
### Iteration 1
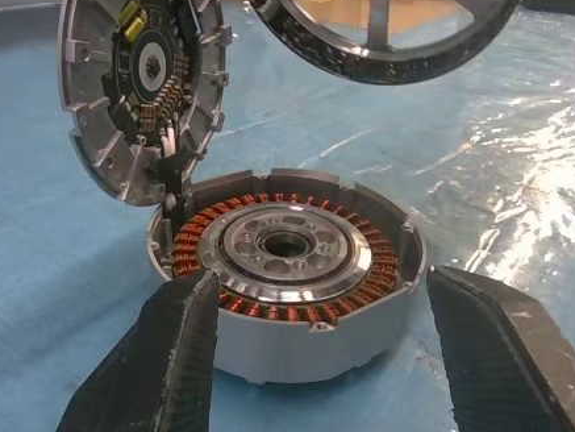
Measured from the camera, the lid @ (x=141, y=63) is 6.6 inches away.

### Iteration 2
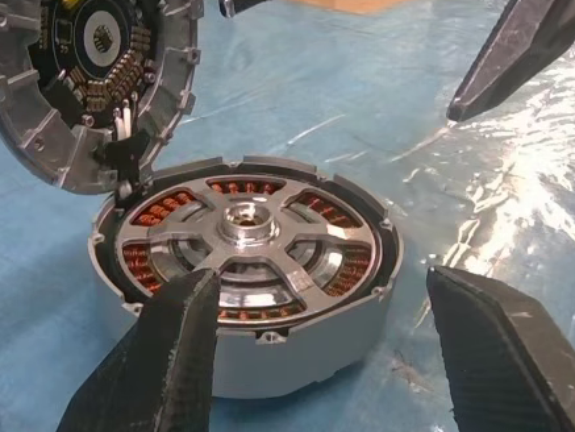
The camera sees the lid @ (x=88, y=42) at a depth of 5.9 inches.

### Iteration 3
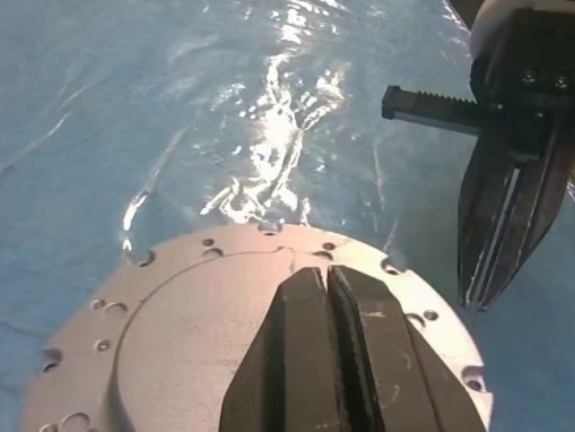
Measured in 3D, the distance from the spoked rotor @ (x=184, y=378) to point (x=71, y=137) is 7.1 inches.
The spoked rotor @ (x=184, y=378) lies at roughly 4.0 inches from the camera.
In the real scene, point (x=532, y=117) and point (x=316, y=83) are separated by 7.5 inches, point to point.
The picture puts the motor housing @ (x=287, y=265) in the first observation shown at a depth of 6.6 inches.
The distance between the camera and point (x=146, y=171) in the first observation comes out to 6.9 inches.
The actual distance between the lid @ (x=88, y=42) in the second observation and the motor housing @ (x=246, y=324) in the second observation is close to 3.7 inches.
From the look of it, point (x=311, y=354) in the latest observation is 2.9 inches from the camera.
